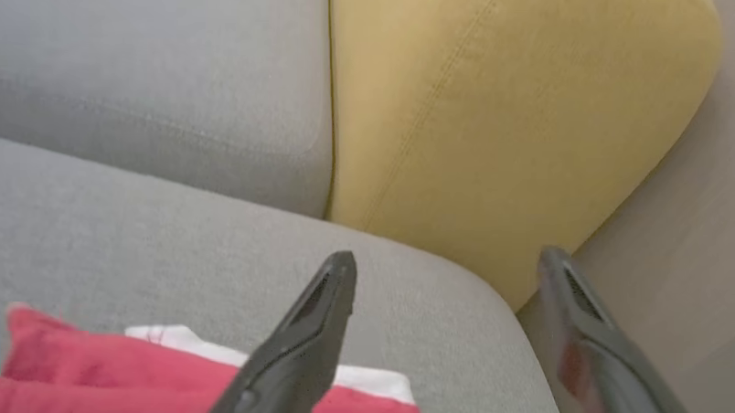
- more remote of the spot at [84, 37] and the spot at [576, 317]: the spot at [84, 37]
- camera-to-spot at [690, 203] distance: 436 millimetres
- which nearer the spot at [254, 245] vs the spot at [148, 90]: the spot at [254, 245]
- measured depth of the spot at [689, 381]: 401 millimetres
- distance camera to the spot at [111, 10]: 548 millimetres
